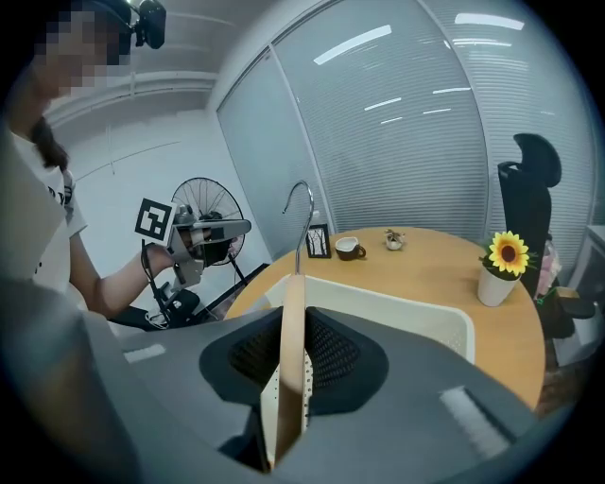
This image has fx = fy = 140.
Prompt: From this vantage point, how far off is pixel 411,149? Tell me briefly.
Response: Pixel 411,149 lies at roughly 57.9 cm from the camera.

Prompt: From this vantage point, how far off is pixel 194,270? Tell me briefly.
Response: Pixel 194,270 lies at roughly 20.2 cm from the camera.

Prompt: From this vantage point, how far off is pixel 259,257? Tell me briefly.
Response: Pixel 259,257 lies at roughly 197.0 cm from the camera.

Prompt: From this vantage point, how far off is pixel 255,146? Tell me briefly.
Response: Pixel 255,146 lies at roughly 123.7 cm from the camera.

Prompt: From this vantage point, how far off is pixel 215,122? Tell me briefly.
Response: Pixel 215,122 lies at roughly 136.4 cm from the camera.

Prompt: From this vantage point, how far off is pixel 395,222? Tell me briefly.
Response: Pixel 395,222 lies at roughly 82.4 cm from the camera.

